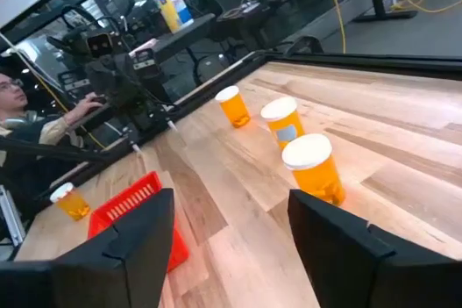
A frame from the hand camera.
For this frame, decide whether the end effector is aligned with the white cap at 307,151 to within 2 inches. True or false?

False

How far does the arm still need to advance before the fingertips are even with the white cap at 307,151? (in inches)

5.8

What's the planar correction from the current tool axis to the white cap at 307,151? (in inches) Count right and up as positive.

(3.2, -1.4)

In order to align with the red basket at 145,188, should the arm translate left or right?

left

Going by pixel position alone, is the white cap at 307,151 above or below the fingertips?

Above

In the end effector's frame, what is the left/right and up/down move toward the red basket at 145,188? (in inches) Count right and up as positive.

(-4.0, -5.7)

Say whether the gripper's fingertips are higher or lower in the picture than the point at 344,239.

Higher

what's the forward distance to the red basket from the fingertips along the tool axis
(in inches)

11.0

